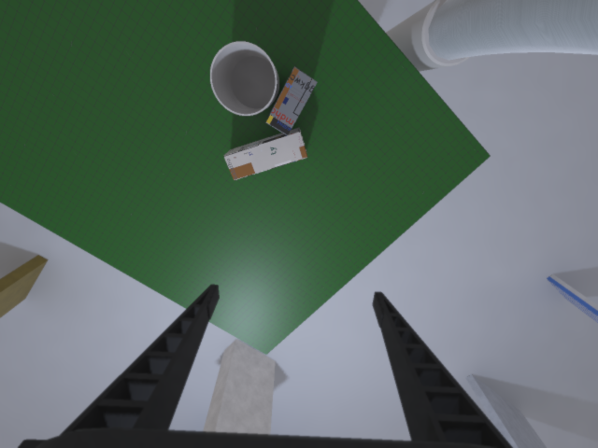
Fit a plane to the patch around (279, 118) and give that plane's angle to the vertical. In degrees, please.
90°.
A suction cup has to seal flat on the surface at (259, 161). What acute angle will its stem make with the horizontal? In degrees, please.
90°.
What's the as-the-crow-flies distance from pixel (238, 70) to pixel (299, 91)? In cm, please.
14 centimetres.
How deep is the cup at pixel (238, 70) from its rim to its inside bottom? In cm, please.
11 centimetres.
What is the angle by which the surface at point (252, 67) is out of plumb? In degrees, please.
90°.
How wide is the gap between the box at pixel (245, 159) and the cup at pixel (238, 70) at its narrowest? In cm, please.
4 centimetres.
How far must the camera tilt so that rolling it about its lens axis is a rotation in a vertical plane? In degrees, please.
65°.
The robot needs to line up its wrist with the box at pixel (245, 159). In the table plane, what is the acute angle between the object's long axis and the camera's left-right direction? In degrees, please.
17°.
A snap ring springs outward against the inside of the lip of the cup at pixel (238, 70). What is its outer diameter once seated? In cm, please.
7 centimetres.
